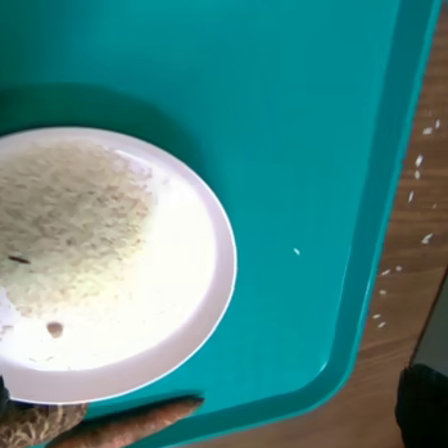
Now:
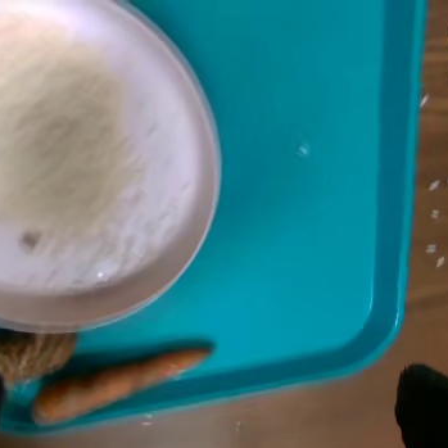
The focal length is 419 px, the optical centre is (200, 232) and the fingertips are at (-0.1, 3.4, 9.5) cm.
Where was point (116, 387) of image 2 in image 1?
[120, 438]
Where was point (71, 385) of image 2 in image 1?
[81, 440]
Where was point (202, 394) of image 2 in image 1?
[188, 440]
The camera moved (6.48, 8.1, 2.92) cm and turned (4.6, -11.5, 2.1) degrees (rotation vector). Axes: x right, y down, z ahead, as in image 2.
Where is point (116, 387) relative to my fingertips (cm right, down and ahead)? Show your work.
Same point in image 1: (120, 438)
Lens distortion: small
With the camera's turn undone = (120, 438) rotated by (-4.6, 11.5, -2.1) degrees = (212, 479)
Shift in x = 212 - 116 = 96 px
Pixels from centre = 212 - 200 = 12 px
Depth = (focal length * move right - pixels from centre * move ahead) / shift = (419 * 6.48 - 12 * 2.92) / 96 = (2715.12 - 35.04) / 96 = 2680.08 / 96 = 27.9 cm
Right of the camera = (x - centre x) * depth / focal length = (116 - 200) * 27.9 / 419 = -5.6 cm
Down from the camera = (y - centre y) * depth / focal length = (387 - 232) * 27.9 / 419 = 10.3 cm
From the fingertips = (right, down, depth) - fingertips = (-5.6, 10.3, 27.9) - (-0.1, 3.4, 9.5) = (-5.5, 6.9, 18.4) cm
Between the fingers? no
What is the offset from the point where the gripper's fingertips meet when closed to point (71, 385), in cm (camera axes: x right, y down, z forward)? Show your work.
Same point in image 1: (81, 440)
Lens distortion: small
With the camera's turn undone = (81, 440) rotated by (-4.6, 11.5, -2.1) degrees = (173, 478)
Shift in x = 173 - 71 = 102 px
Pixels from centre = 173 - 200 = -27 px
Depth = (focal length * move right - pixels from centre * move ahead) / shift = (419 * 6.48 - (-27) * 2.92) / 102 = (2715.12 - (-78.84)) / 102 = 2793.96 / 102 = 27.4 cm
Right of the camera: about -8.5 cm
Down from the camera: about 10.2 cm
From the fingertips = (right, down, depth) - fingertips = (-8.5, 10.2, 27.4) - (-0.1, 3.4, 9.5) = (-8.4, 6.8, 17.9) cm
Between the fingers? no
